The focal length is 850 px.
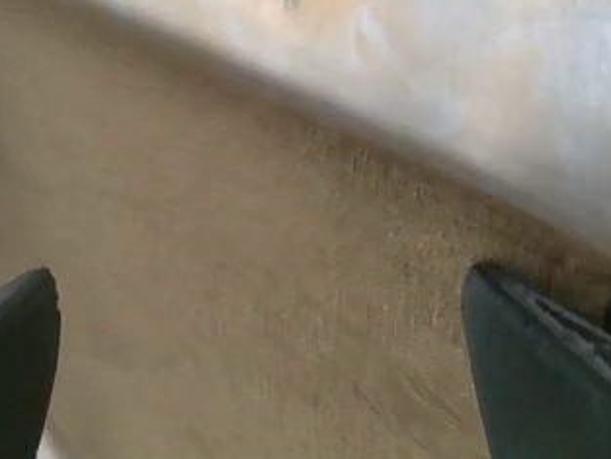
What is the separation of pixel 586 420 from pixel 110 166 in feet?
0.733

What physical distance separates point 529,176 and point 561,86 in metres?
0.016

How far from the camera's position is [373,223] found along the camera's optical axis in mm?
176

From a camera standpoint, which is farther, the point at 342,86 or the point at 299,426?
the point at 299,426

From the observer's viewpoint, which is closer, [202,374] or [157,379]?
[202,374]

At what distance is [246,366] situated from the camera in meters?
0.240

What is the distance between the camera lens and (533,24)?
13.0 cm

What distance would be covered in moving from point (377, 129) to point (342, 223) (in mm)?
27

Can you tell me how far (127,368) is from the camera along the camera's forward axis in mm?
326

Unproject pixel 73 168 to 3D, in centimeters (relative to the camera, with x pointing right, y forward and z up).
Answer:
(-9.1, 32.8, 2.4)

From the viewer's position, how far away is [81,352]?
370 mm

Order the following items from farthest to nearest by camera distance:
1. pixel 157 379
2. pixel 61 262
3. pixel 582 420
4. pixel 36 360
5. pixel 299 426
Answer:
pixel 61 262 > pixel 157 379 > pixel 299 426 > pixel 36 360 > pixel 582 420

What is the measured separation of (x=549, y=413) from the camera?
11.0cm

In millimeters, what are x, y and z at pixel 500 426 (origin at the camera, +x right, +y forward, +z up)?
(30, 135, -31)

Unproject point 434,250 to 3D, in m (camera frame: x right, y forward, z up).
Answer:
(0.024, 0.162, -0.004)

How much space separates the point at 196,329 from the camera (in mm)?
264

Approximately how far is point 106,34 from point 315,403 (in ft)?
0.453

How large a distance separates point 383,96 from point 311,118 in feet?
0.085

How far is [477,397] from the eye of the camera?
16.3 centimetres

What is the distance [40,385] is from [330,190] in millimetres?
77

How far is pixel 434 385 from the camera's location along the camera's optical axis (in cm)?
17.3

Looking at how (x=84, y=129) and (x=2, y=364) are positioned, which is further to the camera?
(x=84, y=129)

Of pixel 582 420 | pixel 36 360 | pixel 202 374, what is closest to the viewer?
pixel 582 420
